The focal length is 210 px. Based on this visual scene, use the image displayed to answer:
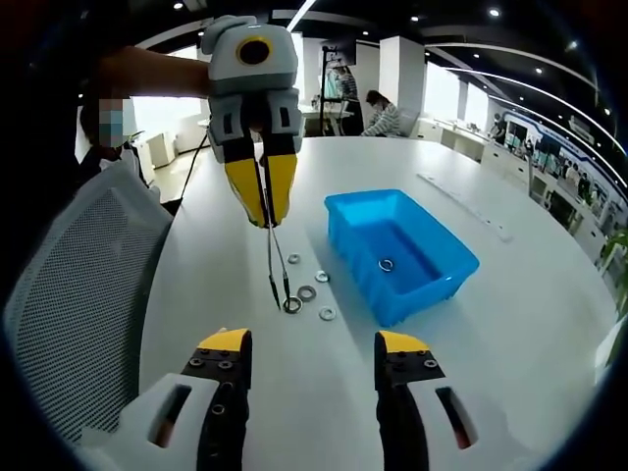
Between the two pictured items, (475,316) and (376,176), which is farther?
(376,176)

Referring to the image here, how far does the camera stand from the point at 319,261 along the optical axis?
244 millimetres

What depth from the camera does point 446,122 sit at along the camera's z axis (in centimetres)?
344.1

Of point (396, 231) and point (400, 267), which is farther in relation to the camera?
point (396, 231)

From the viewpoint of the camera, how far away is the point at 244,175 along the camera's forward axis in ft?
0.409

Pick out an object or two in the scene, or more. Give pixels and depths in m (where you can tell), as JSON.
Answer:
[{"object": "tweezers", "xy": [286, 280]}, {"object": "mesh chair", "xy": [79, 286]}, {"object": "blue container", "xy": [399, 248], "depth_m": 0.259}]

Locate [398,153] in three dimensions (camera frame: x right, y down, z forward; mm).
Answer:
(295, -307, 648)

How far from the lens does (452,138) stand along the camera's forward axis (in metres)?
2.327

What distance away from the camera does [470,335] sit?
15.6 centimetres

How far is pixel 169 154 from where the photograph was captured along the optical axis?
3.022 m

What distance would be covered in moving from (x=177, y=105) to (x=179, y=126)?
46.8cm

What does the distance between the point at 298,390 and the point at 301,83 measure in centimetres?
418.1

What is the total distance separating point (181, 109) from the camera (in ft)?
9.508

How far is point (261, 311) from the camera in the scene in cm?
18.9

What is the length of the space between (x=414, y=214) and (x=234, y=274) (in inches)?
9.54

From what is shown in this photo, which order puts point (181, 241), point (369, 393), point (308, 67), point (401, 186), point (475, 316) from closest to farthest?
point (369, 393) < point (475, 316) < point (181, 241) < point (401, 186) < point (308, 67)

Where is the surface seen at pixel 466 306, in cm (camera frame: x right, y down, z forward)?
(17.4, 7.7, 18.4)

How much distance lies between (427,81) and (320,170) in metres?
4.809
